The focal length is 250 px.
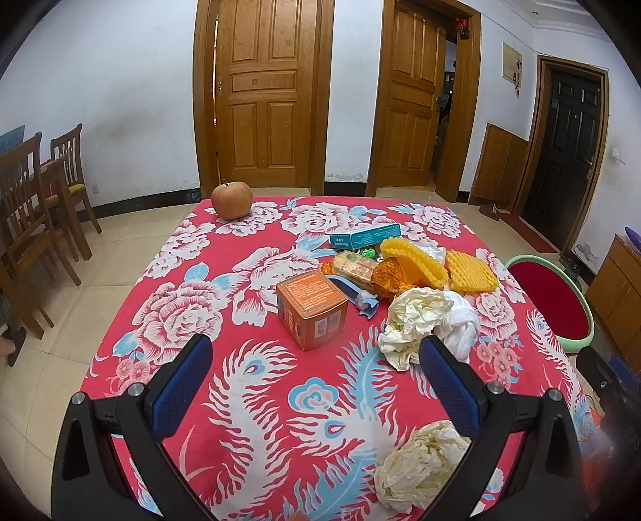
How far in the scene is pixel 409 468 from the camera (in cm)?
9.8

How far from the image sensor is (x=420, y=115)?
1.893m

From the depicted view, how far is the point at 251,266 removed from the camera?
0.301 metres

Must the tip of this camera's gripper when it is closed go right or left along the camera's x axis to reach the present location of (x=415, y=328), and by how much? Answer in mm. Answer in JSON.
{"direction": "right", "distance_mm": 77}

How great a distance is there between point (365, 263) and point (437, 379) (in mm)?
198

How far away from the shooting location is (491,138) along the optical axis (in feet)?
5.558

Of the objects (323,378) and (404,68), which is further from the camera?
(404,68)

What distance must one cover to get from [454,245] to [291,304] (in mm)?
314

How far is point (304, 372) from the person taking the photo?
18.9cm

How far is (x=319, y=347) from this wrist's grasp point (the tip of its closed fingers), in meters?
0.089

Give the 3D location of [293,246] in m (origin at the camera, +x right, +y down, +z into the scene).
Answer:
(-0.033, -0.026, 0.341)

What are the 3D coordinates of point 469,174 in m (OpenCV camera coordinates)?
(1.500, -0.898, 1.973)

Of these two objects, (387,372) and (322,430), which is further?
(387,372)

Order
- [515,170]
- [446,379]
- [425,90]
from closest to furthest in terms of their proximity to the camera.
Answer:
[446,379] < [425,90] < [515,170]

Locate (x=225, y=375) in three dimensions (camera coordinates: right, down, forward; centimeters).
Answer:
(-7.6, 9.1, 18.0)

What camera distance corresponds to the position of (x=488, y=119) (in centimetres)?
159.9

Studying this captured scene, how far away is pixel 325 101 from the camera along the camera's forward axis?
147.9cm

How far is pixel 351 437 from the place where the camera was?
0.144 meters

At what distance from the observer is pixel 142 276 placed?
269 millimetres

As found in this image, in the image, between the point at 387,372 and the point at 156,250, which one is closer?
the point at 387,372

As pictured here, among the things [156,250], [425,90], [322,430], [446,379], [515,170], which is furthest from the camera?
[515,170]

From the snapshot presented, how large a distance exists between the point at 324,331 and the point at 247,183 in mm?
2064

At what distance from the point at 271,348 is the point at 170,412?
14.8 cm

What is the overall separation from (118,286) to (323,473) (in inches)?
54.98

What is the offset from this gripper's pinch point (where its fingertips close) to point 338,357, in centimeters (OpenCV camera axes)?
(1.9, 4.5, 7.3)

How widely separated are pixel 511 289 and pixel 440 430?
27.6 cm

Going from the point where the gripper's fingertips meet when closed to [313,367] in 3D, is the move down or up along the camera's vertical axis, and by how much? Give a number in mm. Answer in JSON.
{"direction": "down", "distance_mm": 51}
